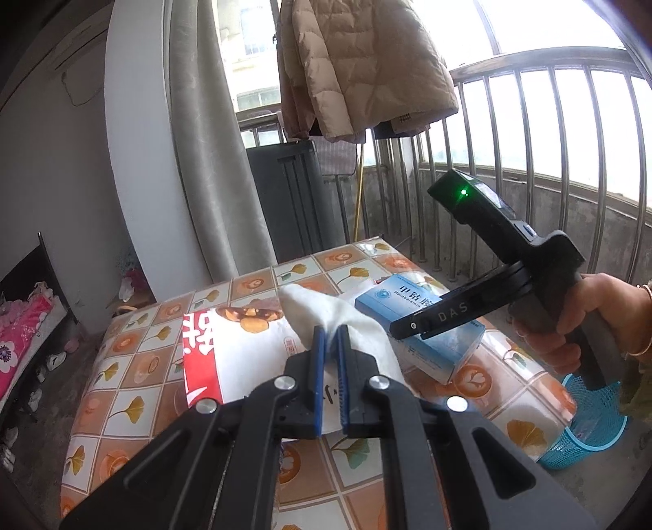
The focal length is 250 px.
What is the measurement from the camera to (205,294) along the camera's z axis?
513mm

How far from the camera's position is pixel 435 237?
4.233 feet

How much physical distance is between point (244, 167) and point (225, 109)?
0.827 feet

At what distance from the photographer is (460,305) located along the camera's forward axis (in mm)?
143

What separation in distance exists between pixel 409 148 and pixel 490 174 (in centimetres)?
60.9

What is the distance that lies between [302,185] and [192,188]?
1.384 ft

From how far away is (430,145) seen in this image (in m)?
1.06

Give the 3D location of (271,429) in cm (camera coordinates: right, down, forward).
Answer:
(-1.5, 4.3, 5.9)

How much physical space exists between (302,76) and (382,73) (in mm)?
283

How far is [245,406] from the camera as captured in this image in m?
0.07

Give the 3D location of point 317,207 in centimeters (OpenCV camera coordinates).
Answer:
(-3.6, -27.2, 98.7)

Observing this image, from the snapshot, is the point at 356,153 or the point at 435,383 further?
the point at 356,153

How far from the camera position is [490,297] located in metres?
0.13

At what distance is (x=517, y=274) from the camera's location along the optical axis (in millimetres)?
108

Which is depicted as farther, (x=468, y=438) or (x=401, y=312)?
(x=401, y=312)

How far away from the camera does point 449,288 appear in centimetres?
114.4

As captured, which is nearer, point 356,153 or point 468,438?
point 468,438
